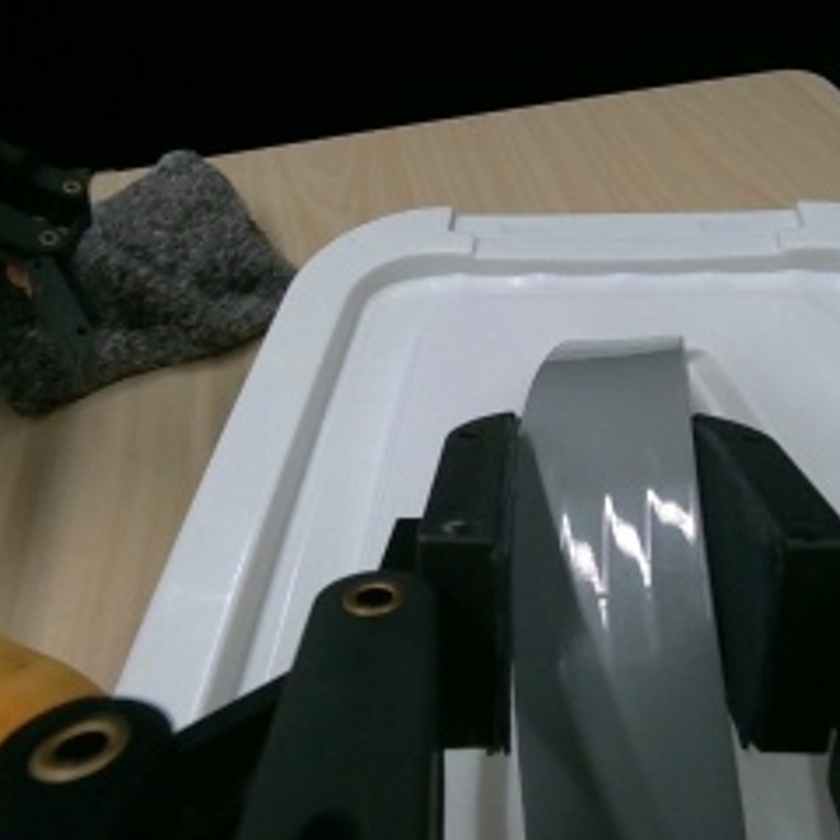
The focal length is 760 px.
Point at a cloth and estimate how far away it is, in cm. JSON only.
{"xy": [180, 267], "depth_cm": 37.5}
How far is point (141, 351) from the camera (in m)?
0.35
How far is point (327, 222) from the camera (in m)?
0.44
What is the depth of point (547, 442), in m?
0.09
